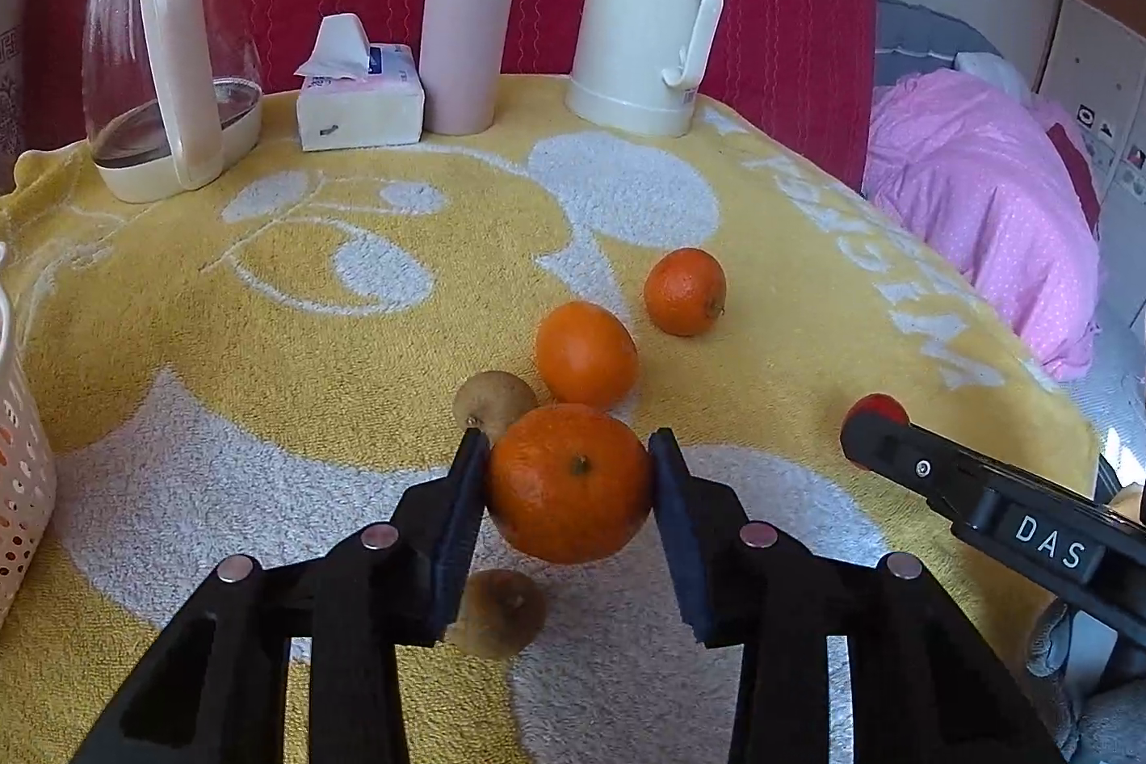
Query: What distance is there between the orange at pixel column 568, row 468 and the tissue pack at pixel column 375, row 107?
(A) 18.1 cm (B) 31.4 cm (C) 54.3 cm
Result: B
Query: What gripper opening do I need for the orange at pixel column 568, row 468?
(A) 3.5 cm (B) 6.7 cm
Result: A
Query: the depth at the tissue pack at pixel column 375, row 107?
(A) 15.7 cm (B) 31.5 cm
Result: B
